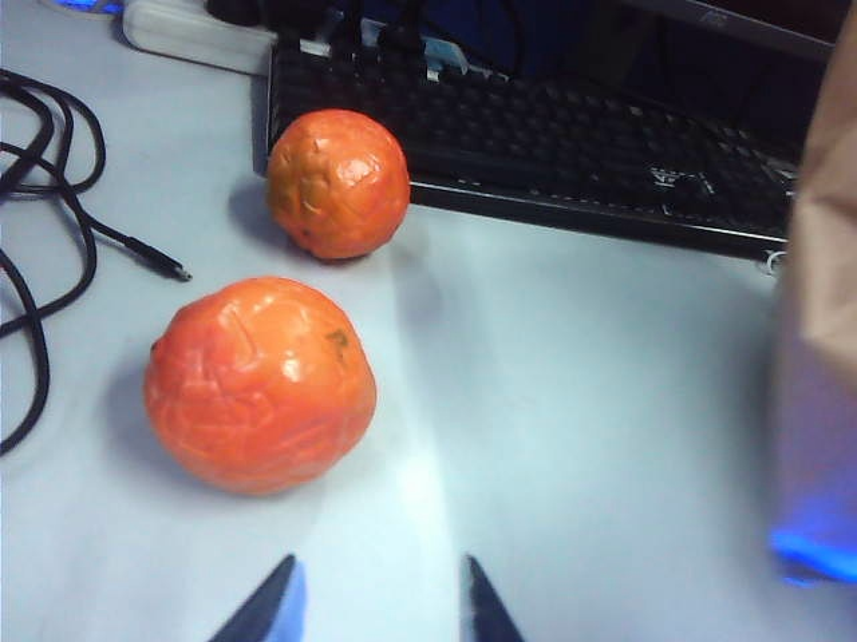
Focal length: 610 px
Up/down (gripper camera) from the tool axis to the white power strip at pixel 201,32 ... Up.
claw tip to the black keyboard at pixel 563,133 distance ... 42.3 centimeters.
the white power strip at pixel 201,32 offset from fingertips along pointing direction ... 41.1 centimeters.
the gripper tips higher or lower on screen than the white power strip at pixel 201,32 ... Lower.
